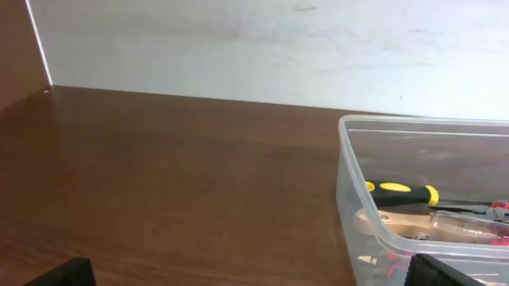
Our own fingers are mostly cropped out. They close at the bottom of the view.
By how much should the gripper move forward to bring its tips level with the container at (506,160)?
About 10.8 in
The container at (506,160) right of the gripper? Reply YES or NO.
YES
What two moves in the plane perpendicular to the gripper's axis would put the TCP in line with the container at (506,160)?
Right 11.8 in and down 4.0 in
